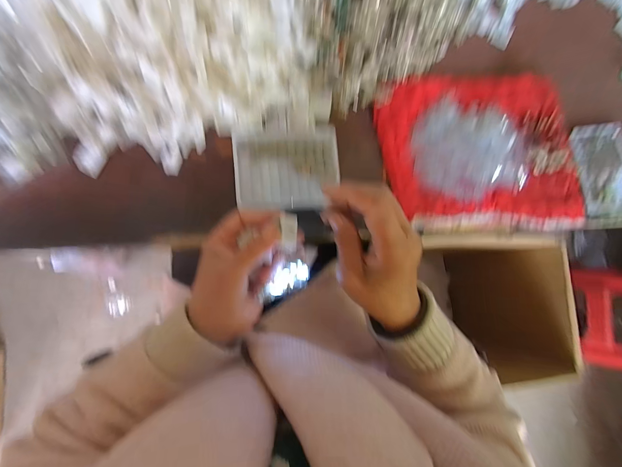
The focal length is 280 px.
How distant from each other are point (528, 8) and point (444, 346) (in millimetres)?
575

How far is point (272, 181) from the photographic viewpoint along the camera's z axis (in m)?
0.35

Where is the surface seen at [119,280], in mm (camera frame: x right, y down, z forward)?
(-655, 161, 974)

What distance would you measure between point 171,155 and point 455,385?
0.40m

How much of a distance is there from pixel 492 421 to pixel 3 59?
61.7 cm

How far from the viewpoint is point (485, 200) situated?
0.41m

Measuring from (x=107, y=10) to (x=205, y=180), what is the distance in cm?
18.7

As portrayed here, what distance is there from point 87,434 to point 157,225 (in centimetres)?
20.8

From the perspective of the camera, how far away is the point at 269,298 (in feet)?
0.89

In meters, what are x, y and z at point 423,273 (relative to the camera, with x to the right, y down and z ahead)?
(0.469, 0.165, 1.188)

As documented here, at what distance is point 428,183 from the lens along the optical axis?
40.2 cm

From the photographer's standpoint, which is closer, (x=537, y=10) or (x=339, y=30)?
(x=339, y=30)

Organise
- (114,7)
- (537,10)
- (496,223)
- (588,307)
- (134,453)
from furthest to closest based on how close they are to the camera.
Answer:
(588,307) → (537,10) → (496,223) → (114,7) → (134,453)

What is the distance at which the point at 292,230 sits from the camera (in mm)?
251

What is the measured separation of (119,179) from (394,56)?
37.3 centimetres

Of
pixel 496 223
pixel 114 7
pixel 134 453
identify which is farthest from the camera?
pixel 496 223

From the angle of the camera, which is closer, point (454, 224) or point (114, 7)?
point (114, 7)

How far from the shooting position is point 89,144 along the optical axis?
0.33 metres

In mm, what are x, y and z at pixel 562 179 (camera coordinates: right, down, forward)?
(388, -84, 439)

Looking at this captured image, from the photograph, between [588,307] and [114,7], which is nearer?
[114,7]

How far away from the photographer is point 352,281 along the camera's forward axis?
233mm

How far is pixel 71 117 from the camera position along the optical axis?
1.028ft

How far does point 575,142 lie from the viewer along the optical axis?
455 mm
